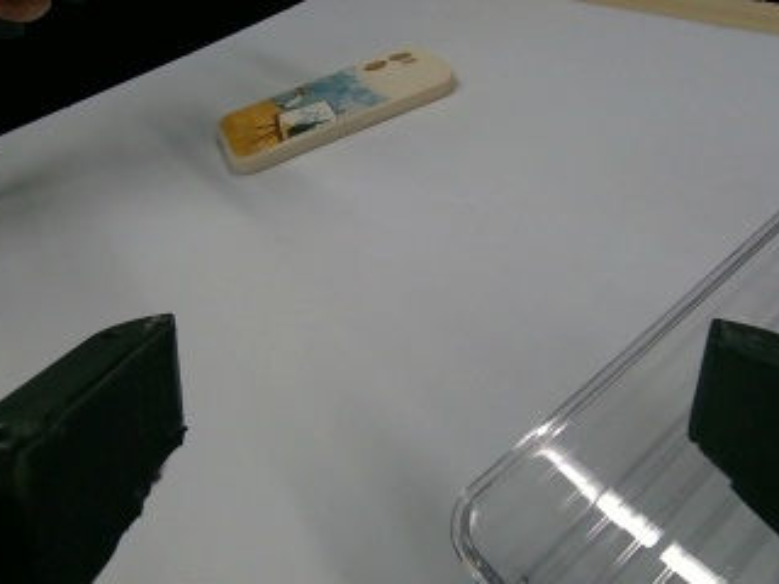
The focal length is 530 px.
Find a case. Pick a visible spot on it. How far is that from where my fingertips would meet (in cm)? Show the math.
Where the fingertips would meet: at (423, 322), depth ~ 11.2 cm
Case: at (337, 103), depth ~ 37.6 cm
Ahead = object depth - fingertip depth = 37.6 - 11.2 = 26.4 cm
Right of the fingertips ~ -4.0 cm
Down from the fingertips ~ -14.1 cm
Straight-line distance = sqrt(ahead**2 + right**2 + down**2) = sqrt(26.4**2 + (-4.0)**2 + (-14.1)**2) = 30.2 cm
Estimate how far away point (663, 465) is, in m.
0.172
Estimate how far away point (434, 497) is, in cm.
18.2
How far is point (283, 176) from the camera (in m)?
0.342
